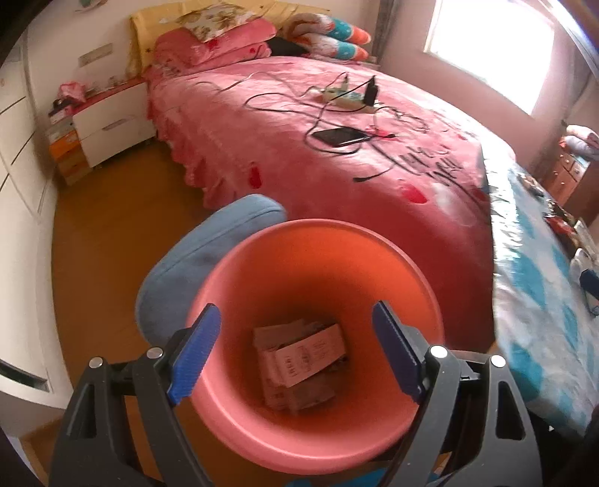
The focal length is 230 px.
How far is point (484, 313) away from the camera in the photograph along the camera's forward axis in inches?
8.72

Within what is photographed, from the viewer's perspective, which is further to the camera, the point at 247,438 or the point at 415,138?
the point at 415,138

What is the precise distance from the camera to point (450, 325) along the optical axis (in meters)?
0.240

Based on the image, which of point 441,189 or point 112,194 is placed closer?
point 441,189

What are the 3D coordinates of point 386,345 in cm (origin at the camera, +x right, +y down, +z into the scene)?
(4.0, 4.5, 8.9)

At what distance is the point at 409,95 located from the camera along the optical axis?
0.912m

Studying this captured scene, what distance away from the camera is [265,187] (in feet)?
1.402

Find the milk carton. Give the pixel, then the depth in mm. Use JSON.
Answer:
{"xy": [303, 356], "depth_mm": 275}

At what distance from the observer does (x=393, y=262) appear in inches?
8.56

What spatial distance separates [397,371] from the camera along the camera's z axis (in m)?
0.076

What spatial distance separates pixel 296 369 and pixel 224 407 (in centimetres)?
16.2

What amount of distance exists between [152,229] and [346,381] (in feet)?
2.839

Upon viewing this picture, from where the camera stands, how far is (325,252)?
24.4 cm

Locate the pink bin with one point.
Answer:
(419, 270)

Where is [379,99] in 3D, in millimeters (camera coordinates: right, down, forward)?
(319, -558, 708)

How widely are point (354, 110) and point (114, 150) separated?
4.606 feet

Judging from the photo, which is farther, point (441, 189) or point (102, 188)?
point (102, 188)

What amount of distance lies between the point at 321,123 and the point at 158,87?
1038 millimetres

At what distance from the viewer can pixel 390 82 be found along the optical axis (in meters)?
1.104
